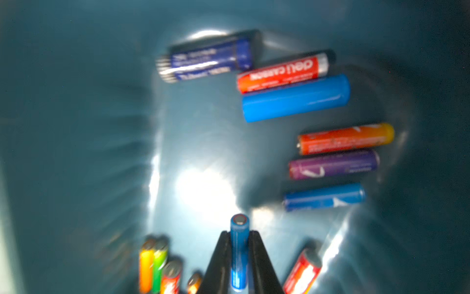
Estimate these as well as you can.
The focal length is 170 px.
how long is the thing, the blue battery at (320, 94)
Round it.
Answer:
5 cm
distance from camera to the blue battery at (320, 94)? Round it.
Answer:
8 cm
